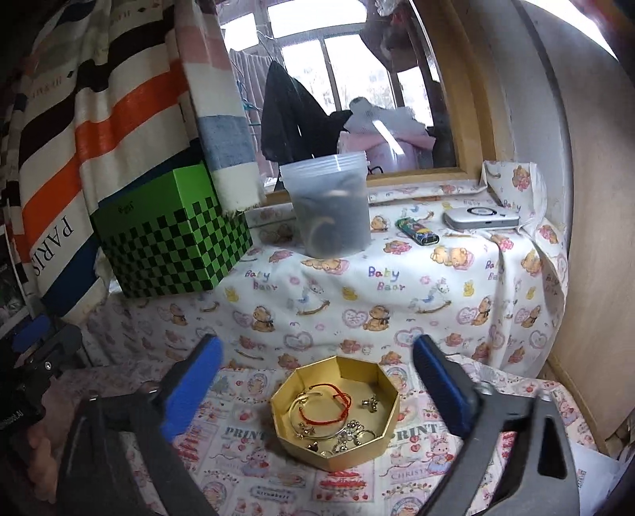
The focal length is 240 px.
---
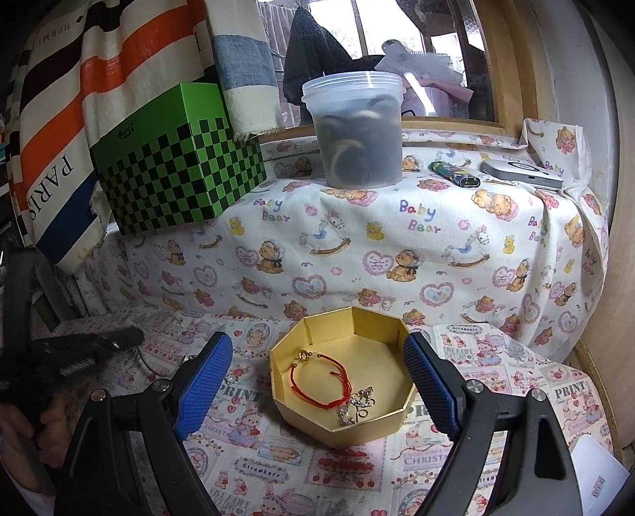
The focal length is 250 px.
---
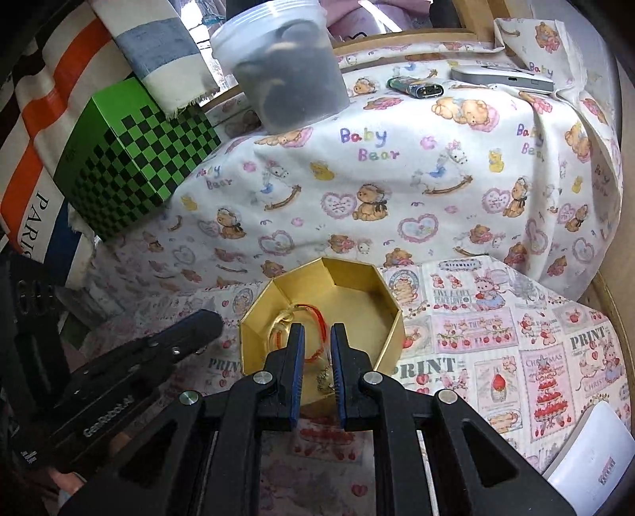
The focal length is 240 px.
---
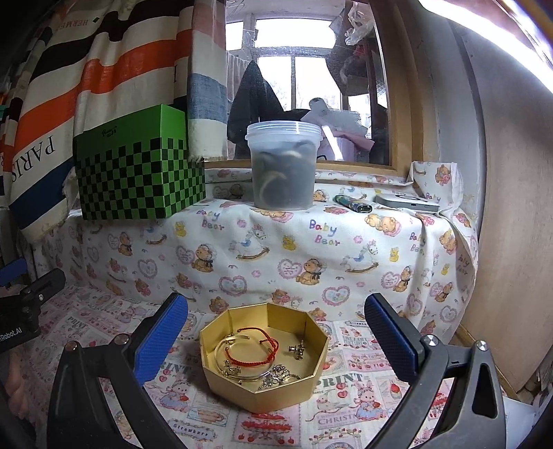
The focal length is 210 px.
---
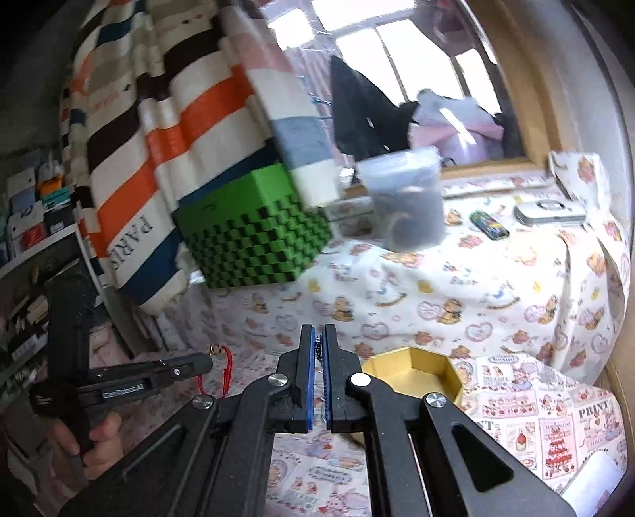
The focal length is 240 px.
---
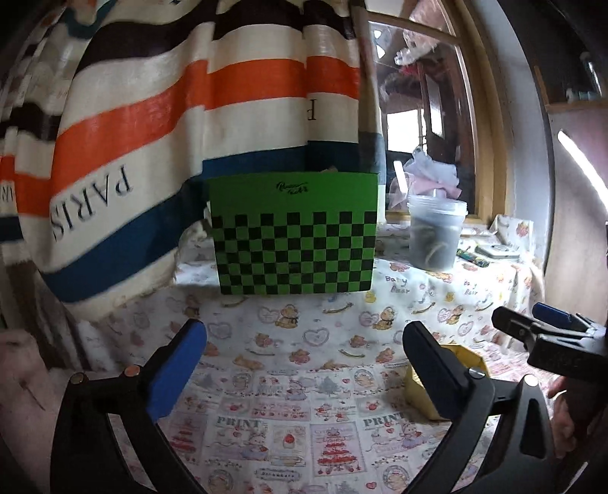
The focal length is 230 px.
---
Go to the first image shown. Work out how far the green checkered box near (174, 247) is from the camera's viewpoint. about 22.3cm
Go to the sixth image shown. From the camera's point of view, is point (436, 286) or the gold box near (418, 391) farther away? point (436, 286)
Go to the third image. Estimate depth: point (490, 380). about 12.4cm
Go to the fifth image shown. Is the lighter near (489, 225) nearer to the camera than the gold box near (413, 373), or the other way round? the lighter
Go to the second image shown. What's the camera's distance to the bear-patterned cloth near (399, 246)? about 20.8cm
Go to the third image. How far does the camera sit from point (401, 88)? about 15.0cm
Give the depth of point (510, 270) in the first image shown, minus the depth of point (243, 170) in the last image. -11.1cm
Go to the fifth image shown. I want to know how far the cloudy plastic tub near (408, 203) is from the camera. about 22.6cm
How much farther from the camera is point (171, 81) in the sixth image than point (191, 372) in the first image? 13.1cm
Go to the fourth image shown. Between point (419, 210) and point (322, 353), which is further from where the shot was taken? point (419, 210)
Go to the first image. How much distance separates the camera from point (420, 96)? about 107.7cm
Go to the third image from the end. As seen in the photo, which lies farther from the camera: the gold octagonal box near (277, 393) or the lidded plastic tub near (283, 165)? the lidded plastic tub
